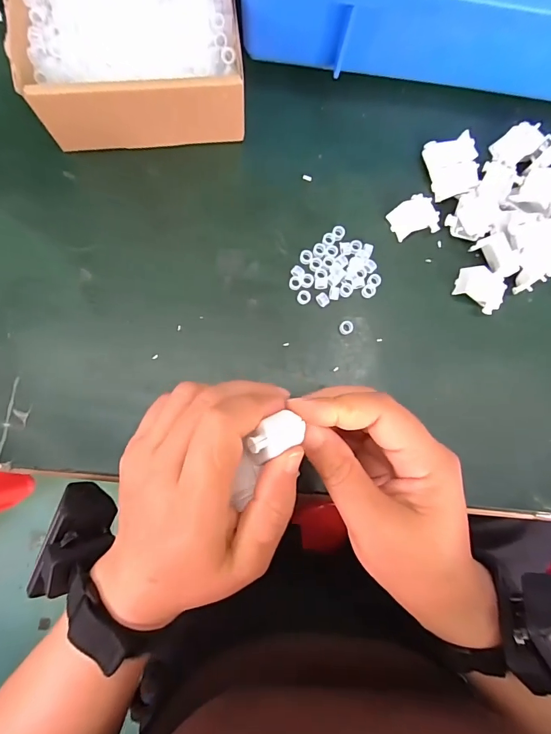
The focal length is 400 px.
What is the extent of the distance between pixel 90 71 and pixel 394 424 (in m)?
0.283

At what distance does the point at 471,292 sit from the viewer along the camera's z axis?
280 mm

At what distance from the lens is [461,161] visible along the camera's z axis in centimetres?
28.9

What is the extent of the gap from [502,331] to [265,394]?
7.42 inches

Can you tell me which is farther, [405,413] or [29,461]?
[29,461]

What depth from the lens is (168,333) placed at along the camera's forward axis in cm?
26.7

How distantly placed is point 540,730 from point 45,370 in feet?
1.229

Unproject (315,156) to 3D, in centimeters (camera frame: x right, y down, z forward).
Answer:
(3.0, -15.6, 29.2)

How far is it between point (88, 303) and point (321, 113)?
218 mm

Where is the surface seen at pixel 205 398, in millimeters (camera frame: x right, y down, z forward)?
(-33, 15, 187)

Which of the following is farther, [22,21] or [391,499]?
[22,21]

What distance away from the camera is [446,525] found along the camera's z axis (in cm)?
19.3

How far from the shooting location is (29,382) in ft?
0.840

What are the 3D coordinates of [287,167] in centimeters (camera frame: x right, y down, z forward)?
(0.9, -14.6, 28.9)

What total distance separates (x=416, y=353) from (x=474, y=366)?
0.042 meters

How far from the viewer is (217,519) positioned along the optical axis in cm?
17.4

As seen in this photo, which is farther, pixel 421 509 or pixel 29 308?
pixel 29 308

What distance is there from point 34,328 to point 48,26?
19.1 centimetres

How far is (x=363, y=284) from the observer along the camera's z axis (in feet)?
0.916

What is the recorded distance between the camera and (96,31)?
0.256 metres

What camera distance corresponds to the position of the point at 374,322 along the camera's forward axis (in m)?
0.279
